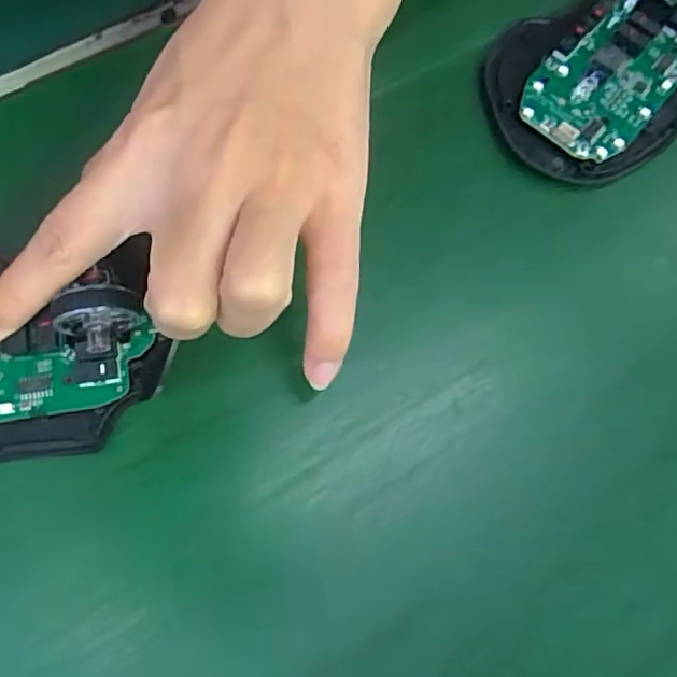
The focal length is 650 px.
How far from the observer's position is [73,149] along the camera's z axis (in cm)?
25.8

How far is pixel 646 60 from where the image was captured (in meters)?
0.276

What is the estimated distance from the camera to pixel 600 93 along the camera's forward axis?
26.7cm

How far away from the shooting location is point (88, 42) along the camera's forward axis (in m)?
0.247

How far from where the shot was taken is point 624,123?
0.866 feet

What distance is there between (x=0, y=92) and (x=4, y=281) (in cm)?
10.2

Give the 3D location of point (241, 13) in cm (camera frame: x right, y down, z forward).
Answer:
(-2.9, -9.6, 18.3)

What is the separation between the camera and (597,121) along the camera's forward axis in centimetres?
26.1

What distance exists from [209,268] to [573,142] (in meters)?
0.160

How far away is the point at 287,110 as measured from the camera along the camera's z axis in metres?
0.180

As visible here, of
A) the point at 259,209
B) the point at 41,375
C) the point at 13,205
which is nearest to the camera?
the point at 259,209

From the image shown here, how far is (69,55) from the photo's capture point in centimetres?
24.7

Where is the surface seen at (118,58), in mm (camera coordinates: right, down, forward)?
(-92, -117, 255)

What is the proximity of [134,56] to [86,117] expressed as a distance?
0.032 meters

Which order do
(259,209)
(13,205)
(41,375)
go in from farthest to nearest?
(13,205) > (41,375) > (259,209)

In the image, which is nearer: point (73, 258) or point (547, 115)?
point (73, 258)

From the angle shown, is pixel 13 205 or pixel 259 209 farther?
pixel 13 205

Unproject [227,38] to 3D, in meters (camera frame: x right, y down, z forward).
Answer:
(-0.033, -0.088, 0.182)

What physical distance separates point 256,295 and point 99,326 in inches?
2.33

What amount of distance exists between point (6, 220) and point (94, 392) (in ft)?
0.345

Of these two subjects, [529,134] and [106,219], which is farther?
[529,134]

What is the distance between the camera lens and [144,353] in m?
0.206

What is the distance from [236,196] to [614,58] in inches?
7.41
